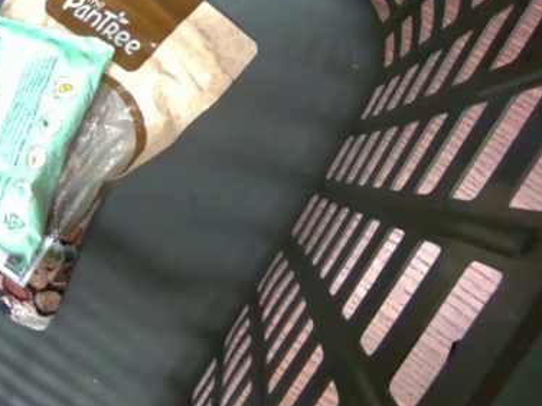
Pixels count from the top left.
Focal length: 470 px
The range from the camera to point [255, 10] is 0.275 metres.
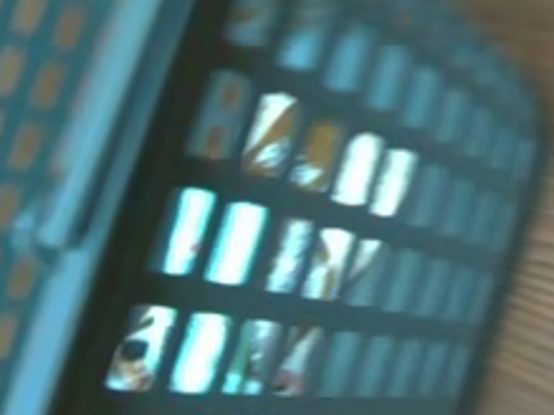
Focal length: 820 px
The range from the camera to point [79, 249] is 0.218 metres.
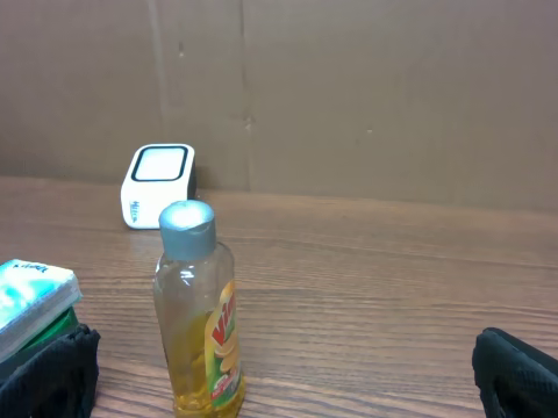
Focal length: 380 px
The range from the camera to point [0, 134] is 0.718 metres.
